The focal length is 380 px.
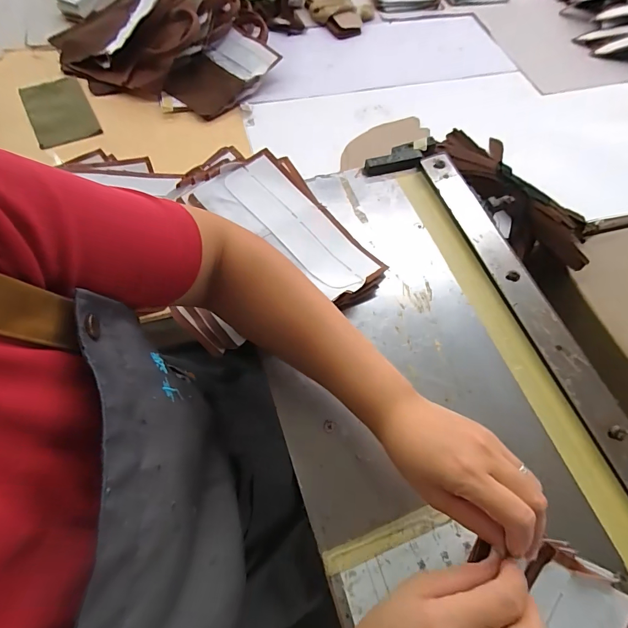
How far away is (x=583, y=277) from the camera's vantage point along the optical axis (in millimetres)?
636

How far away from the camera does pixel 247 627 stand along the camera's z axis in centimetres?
45.1

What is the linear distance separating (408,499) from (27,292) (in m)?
0.325

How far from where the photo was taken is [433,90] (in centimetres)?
87.8

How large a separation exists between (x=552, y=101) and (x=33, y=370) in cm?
110.0

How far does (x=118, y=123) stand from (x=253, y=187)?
1.649 feet

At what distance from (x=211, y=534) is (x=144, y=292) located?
7.64 inches

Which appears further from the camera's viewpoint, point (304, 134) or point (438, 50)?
point (438, 50)

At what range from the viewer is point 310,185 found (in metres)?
0.507

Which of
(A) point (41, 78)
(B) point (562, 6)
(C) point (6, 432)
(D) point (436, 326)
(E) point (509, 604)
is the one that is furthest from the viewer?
(B) point (562, 6)

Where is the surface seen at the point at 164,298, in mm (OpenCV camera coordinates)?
(-112, -12, 283)

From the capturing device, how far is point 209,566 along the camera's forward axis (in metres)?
0.278

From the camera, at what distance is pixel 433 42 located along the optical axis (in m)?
0.949

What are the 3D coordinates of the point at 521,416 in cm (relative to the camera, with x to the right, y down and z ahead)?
(20.3, 10.0, 36.9)

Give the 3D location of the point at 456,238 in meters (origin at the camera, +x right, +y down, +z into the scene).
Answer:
(0.178, -0.094, 0.472)

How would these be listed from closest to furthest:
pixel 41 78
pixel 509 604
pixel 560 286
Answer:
pixel 509 604 < pixel 560 286 < pixel 41 78

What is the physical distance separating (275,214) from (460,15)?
0.977 m

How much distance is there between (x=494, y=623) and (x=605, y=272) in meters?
0.640

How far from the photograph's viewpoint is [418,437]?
0.255 meters

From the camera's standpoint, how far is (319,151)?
0.844 meters

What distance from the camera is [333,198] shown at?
498 millimetres

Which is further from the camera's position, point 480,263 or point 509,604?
point 480,263

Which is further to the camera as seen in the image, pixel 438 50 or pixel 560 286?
pixel 438 50
